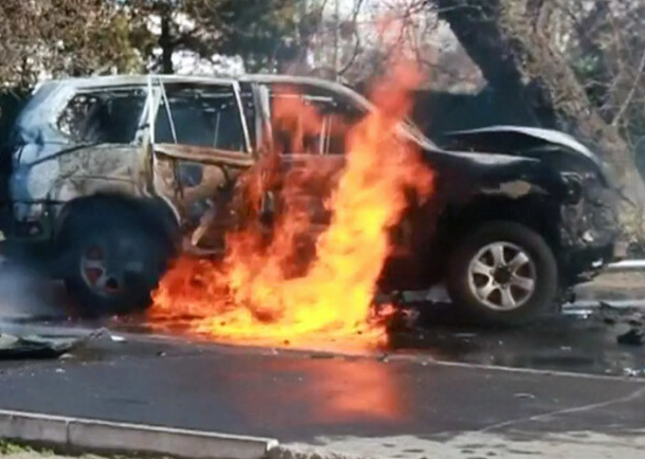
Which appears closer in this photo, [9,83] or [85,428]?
[85,428]

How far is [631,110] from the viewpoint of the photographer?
62.5 feet

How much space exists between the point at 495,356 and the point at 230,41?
15.2 metres

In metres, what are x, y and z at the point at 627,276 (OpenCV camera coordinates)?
(3.36, 0.52, 15.50)

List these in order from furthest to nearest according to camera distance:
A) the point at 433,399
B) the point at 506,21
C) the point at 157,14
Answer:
the point at 157,14
the point at 506,21
the point at 433,399

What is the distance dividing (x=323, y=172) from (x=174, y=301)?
1811 millimetres

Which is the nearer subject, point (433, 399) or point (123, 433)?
point (123, 433)

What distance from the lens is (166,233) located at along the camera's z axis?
11921 mm

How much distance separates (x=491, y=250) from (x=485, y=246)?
2.3 inches

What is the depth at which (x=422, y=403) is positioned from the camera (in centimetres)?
812

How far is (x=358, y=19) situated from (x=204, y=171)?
7834mm

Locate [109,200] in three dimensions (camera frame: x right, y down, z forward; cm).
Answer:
(-183, -25, 1204)

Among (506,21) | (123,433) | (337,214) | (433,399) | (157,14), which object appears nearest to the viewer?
(123,433)

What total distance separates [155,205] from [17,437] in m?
4.96

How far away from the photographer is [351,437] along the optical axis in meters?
7.09

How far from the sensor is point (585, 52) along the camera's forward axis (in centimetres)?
2002

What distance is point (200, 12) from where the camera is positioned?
22.3 m

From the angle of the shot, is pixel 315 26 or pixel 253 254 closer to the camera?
pixel 253 254

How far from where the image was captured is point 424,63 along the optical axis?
19.8 metres

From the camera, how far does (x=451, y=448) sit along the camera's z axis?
687cm

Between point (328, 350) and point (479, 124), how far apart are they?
34.0 feet

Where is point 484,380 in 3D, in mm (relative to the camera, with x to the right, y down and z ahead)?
(1032, 961, 8948)

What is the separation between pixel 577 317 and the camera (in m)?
12.3
